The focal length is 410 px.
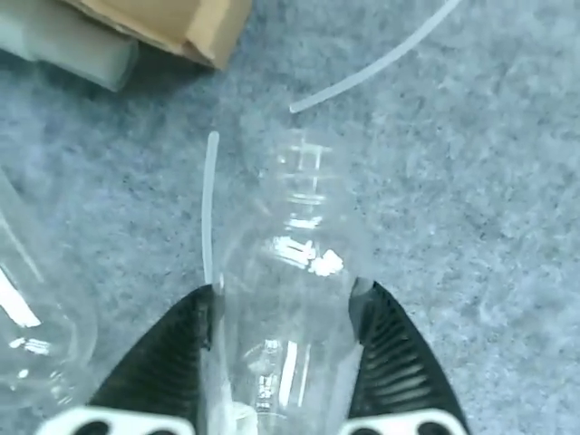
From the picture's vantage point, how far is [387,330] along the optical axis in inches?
4.01

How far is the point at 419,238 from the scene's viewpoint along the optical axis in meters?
0.150

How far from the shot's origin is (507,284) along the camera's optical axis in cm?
15.5

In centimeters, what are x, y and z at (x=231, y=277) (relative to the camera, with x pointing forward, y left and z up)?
(13.5, 2.3, -2.0)

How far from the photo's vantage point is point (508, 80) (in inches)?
5.44

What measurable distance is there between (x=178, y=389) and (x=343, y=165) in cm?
8.7

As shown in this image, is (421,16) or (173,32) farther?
(421,16)

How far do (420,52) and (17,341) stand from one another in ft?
0.589

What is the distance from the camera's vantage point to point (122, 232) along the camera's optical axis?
0.146 metres

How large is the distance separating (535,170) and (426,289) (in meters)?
0.057

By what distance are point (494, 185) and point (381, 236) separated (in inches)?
1.72

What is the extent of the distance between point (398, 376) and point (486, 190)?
3.37 inches

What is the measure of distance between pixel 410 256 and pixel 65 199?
0.124 m

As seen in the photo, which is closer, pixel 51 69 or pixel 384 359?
pixel 384 359

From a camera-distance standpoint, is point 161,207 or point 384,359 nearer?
point 384,359

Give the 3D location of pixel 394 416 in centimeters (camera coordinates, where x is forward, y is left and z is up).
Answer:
(7.6, -1.7, -3.7)

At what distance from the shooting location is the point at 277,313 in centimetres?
13.0

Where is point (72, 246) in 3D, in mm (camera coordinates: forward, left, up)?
(147, 82, -10)

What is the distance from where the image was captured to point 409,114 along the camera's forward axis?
0.140 m

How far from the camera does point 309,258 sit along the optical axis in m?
0.131

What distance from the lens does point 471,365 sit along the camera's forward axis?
0.533 feet
